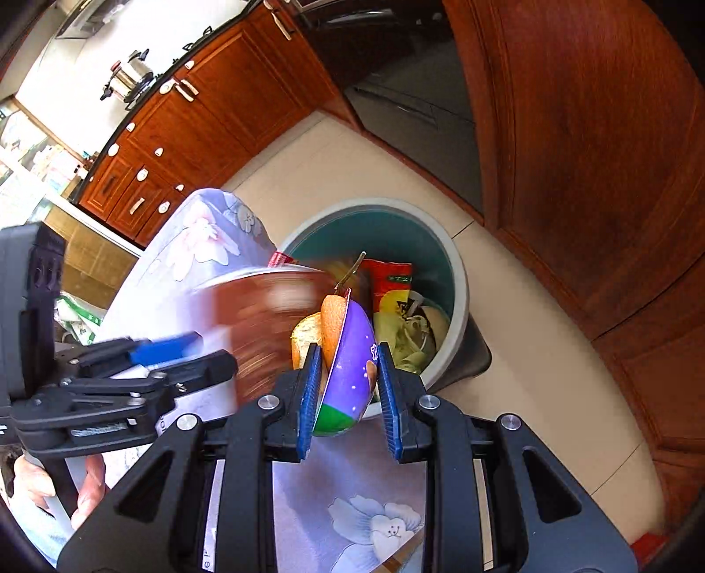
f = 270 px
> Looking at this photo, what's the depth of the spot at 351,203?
30.5 cm
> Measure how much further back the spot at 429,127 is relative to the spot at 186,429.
42.1 cm
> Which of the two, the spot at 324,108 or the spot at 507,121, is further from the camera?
The spot at 324,108
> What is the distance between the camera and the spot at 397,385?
8.9 cm
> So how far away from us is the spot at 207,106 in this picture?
93.0 cm
